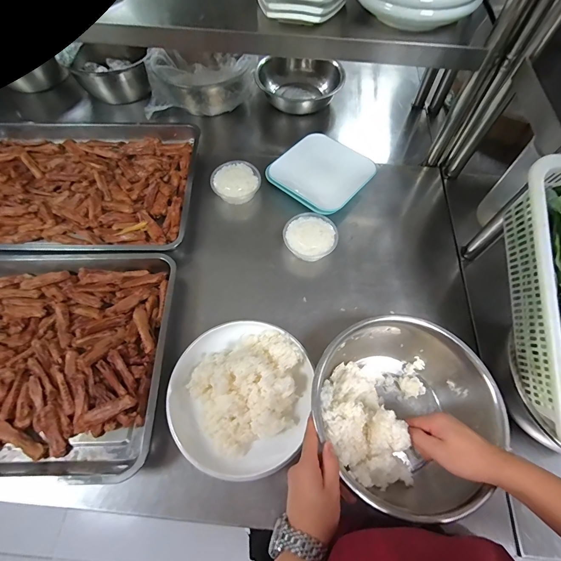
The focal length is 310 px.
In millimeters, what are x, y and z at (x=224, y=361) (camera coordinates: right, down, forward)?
(-94, 137, 524)

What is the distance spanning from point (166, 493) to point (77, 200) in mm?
648

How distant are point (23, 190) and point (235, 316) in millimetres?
618

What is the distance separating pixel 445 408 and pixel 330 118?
2.882 feet

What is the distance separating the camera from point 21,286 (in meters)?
0.634

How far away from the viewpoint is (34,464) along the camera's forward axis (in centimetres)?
50.6

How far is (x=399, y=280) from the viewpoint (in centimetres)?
67.9

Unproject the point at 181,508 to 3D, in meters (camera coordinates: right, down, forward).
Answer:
(-0.157, 0.361, 0.496)

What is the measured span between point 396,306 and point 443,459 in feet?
0.998

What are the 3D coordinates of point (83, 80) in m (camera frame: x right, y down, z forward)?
(-0.590, -0.597, 0.934)

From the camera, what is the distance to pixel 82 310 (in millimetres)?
607

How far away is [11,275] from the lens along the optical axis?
0.656 meters

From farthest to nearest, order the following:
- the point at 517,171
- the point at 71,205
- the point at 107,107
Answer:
the point at 107,107, the point at 71,205, the point at 517,171

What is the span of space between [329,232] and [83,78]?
34.98 inches

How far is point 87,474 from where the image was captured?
47.6cm

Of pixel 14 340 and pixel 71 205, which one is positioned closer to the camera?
pixel 14 340

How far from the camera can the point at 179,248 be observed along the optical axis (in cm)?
71.6

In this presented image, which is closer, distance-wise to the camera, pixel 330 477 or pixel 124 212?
pixel 330 477

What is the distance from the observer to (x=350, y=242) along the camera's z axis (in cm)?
69.5

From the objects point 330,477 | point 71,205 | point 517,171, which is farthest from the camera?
point 71,205

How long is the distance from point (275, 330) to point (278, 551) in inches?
11.82

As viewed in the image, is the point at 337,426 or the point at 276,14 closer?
the point at 337,426

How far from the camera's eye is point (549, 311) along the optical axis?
0.421 meters
